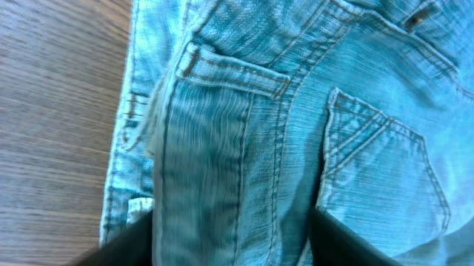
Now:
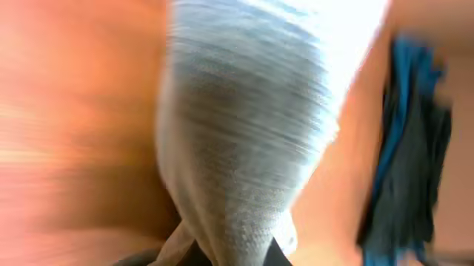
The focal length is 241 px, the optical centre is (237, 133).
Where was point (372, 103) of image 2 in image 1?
out of view
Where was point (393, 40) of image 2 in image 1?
out of view
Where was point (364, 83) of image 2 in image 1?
out of view
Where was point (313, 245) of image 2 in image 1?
out of view
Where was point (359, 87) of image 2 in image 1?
out of view
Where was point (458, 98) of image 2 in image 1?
out of view
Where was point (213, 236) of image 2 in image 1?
on the gripper
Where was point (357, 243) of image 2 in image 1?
out of view
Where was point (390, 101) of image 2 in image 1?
out of view
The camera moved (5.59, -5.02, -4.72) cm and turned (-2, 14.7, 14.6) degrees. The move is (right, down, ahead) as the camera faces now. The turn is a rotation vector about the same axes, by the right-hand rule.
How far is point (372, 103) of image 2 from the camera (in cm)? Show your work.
In image 1: out of view, so can't triangulate
Estimated depth ≈ 52.7 cm
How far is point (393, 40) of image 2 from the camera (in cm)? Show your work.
In image 1: out of view, so can't triangulate
Estimated depth ≈ 57.1 cm
